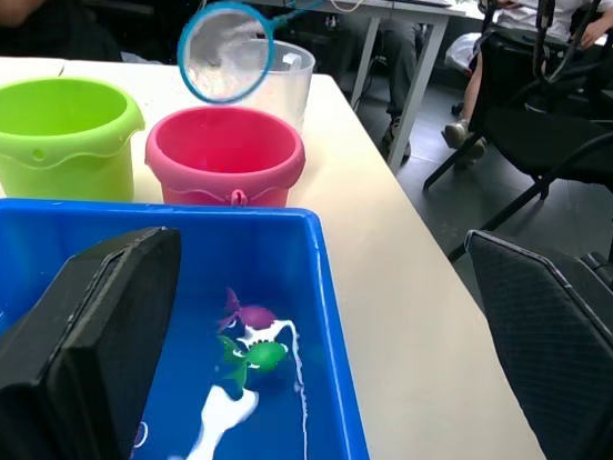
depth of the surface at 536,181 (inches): 46.6
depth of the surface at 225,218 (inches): 9.9
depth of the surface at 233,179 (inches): 10.4
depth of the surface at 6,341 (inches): 2.2
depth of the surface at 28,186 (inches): 11.4
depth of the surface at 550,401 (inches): 2.7
